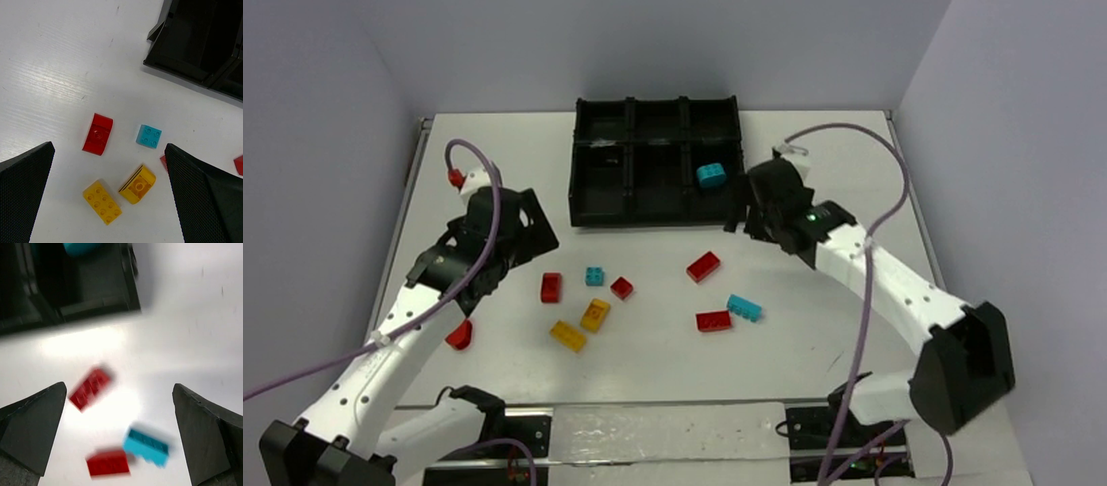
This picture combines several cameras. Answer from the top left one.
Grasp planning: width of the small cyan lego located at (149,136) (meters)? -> Something like 0.03m.
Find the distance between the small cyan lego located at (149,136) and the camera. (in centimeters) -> That's 32cm.
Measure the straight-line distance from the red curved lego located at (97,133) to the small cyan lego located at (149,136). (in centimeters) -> approx 8cm
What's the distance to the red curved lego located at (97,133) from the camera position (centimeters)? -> About 30cm.
